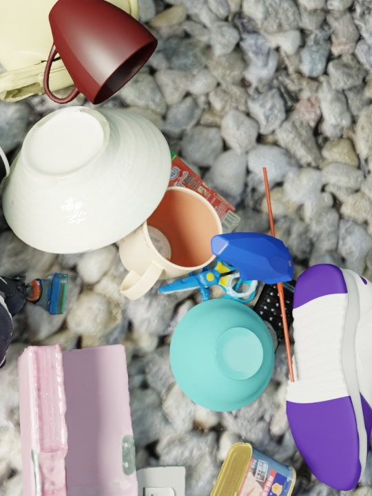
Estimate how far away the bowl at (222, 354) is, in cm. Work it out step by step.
Edge pixels: (222, 298), (222, 411)
Physical size across the view ≈ 12.0 cm
Size in pixels = 411 − 298 = 113 px
Focal length ≈ 630 px
Depth = focal length × physical size ÷ size in pixels = 630 × 12.0 ÷ 113 = 66.9 cm
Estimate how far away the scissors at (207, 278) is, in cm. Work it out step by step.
Edge pixels: (158, 288), (255, 291)
Physical size across the view ≈ 10.7 cm
Size in pixels = √((255 − 158)² + (291 − 288)²) = 97 px
Depth = focal length × physical size ÷ size in pixels = 630 × 10.7 ÷ 97 = 69.5 cm
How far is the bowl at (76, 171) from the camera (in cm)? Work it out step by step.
Edge pixels: (5, 182), (169, 181)
Physical size across the view ≈ 15.6 cm
Size in pixels = √((169 − 5)² + (182 − 181)²) = 164 px
Depth = focal length × physical size ÷ size in pixels = 630 × 15.6 ÷ 164 = 59.9 cm
